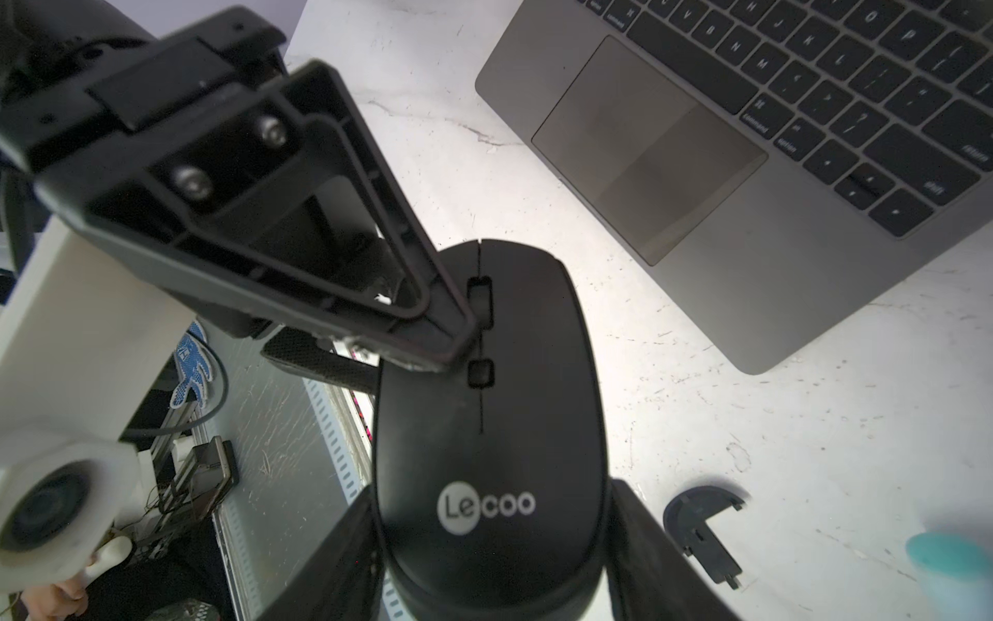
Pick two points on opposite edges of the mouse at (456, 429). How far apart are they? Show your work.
Actual span ≈ 5.3 cm
Edge pixels: (374, 429), (604, 429)
Span in the image = 604 - 374 = 230 px
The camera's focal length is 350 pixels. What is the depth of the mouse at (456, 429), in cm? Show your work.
Depth = focal length * actual span / span in the image = 350 * 5.3 / 230 = 8.1 cm
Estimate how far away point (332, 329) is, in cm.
8.2
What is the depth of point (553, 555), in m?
0.071
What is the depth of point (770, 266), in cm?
20.1
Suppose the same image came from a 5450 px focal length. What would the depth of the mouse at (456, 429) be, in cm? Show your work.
Depth = focal length * actual span / span in the image = 5450 * 5.3 / 230 = 125.6 cm
